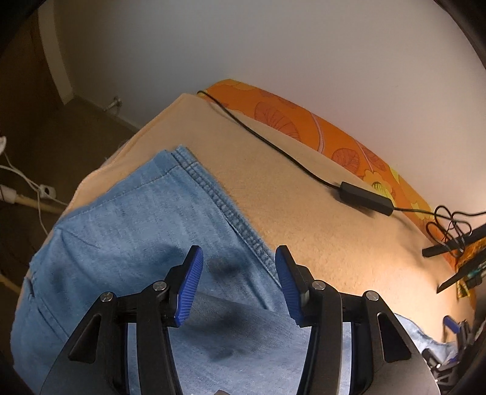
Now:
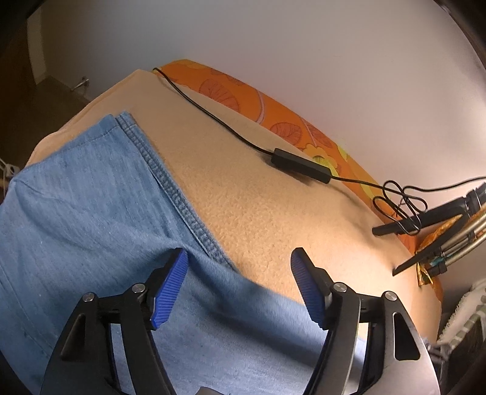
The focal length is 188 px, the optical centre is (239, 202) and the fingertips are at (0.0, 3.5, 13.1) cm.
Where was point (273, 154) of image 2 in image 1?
[341, 189]
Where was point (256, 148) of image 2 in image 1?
[324, 182]
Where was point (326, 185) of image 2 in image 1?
[387, 216]
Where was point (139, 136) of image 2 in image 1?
[205, 177]
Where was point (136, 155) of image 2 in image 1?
[207, 202]
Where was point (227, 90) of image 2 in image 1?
[283, 115]
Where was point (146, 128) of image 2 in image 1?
[210, 166]
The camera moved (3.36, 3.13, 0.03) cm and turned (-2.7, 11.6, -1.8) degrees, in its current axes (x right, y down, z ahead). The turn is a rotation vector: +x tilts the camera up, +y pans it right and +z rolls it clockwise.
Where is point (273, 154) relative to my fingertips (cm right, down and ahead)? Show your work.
In image 1: (341, 189)
Lens distortion: large, but it has little effect on this depth
With the camera's turn undone = (341, 189) rotated by (2.7, -11.6, 1.8) degrees = (297, 184)
Parallax in y = 184 - 154 = 30 px
Pixels from centre = 184 - 202 = -18 px
Depth = (focal length * move down - pixels from centre * move ahead) / parallax = (188 * 3.13 - (-18) * 0.03) / 30 = (588.44 - (-0.54)) / 30 = 588.98 / 30 = 19.6 cm
Right of the camera ~ 3.7 cm
Down from the camera ~ -5.1 cm
From the fingertips = (right, down, depth) - fingertips = (3.7, -5.1, 19.6) - (0.0, 3.5, 13.1) = (3.7, -8.6, 6.5) cm
If I closed now, would that point be between the fingertips? no
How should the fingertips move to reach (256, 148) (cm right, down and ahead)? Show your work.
In image 1: (324, 182)
Lens distortion: small
With the camera's turn undone = (324, 182) rotated by (2.7, -11.6, 1.8) degrees = (282, 177)
Parallax in y = 177 - 148 = 29 px
Pixels from centre = 177 - 202 = -25 px
Depth = (focal length * move down - pixels from centre * move ahead) / parallax = (188 * 3.13 - (-25) * 0.03) / 29 = (588.44 - (-0.75)) / 29 = 589.19 / 29 = 20.3 cm
Right of the camera ~ 1.9 cm
Down from the camera ~ -6.0 cm
From the fingertips = (right, down, depth) - fingertips = (1.9, -6.0, 20.3) - (0.0, 3.5, 13.1) = (1.9, -9.5, 7.2) cm
If I closed now, would that point be between the fingertips? no
